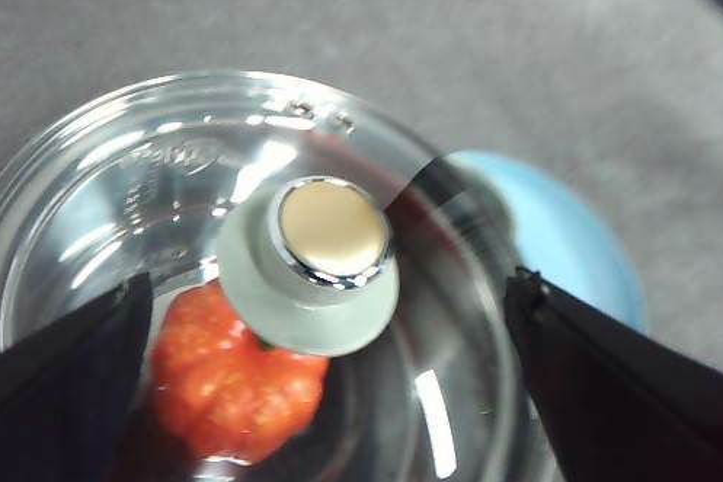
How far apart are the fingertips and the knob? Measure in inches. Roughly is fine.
3 in
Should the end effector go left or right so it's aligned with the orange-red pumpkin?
Left
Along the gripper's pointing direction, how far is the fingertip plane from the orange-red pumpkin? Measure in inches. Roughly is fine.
4 in
